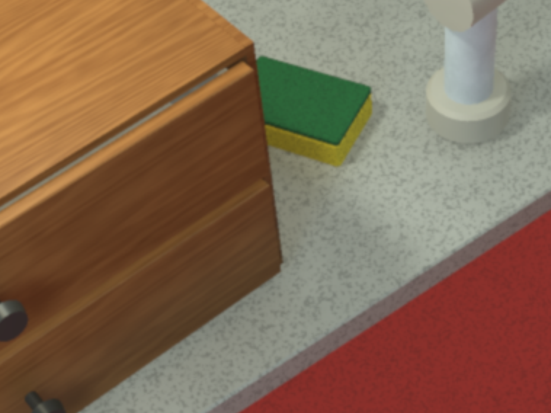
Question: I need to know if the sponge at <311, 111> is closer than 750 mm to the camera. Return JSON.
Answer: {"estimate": false}

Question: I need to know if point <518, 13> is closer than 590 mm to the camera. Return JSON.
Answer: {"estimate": false}

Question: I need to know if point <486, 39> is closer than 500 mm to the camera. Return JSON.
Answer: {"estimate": false}

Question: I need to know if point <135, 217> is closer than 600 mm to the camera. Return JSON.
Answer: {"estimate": false}

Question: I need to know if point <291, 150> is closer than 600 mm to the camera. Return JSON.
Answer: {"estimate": false}

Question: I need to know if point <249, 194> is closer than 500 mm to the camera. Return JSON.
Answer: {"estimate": false}

